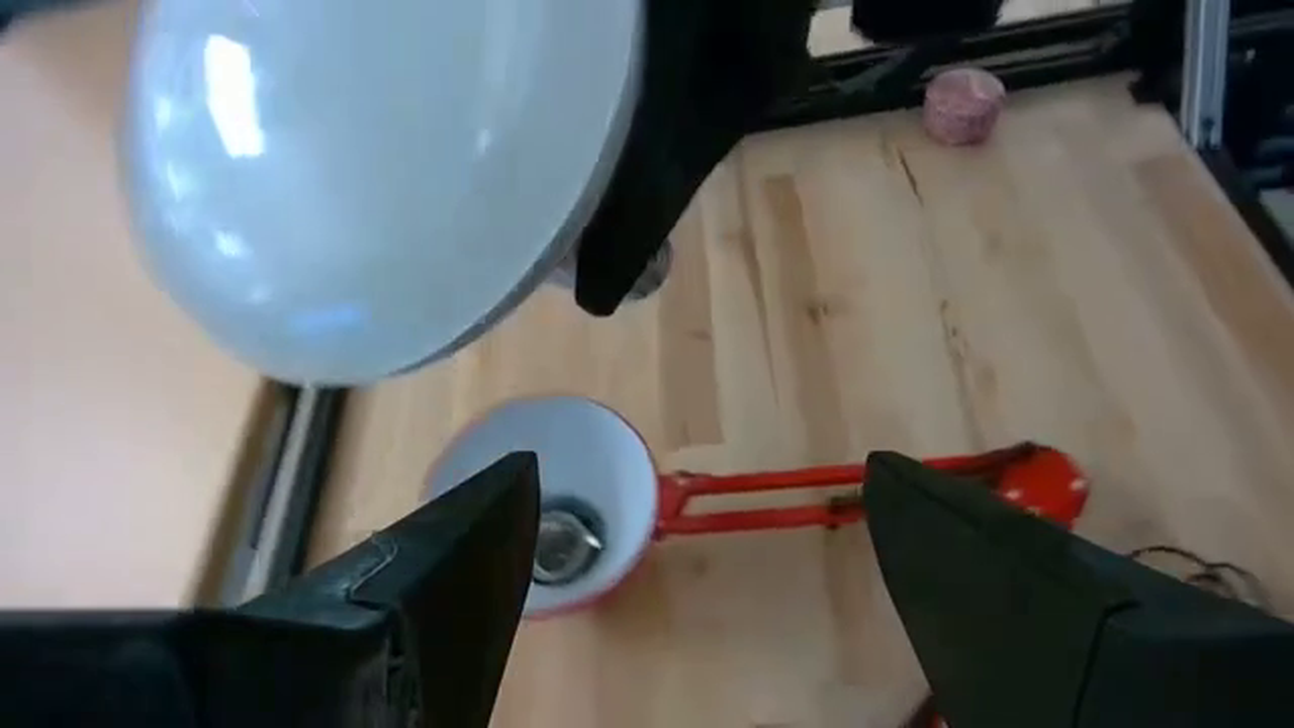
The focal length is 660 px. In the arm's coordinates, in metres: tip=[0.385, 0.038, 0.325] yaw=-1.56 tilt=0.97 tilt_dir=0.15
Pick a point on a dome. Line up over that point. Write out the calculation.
Dome: at (364, 183)
Where the gripper would land: (786, 723)
Offset right in the picture ≈ -0.048 m
Offset up in the picture ≈ 0.036 m
Picture right, in the arm's axes = (cos(yaw), sin(yaw)) = (cos(-1.56), sin(-1.56)) = (0.011, -1.000)
Picture up, in the arm's axes = (-sin(yaw), cos(yaw)) = (1.000, 0.011)
Move = offset right · picture right + offset up · picture up = -0.048 · (0.011, -1.000) + 0.036 · (1.000, 0.011) = (0.035, 0.048) m
Target = tip + move = (0.385, 0.038) + (0.035, 0.048) = (0.420, 0.086) m
Length of the move = √(0.035² + 0.048²) = 0.059 m
Lined up to begin with (within 0.02 m)? 0.059 ≥ 0.02, so no
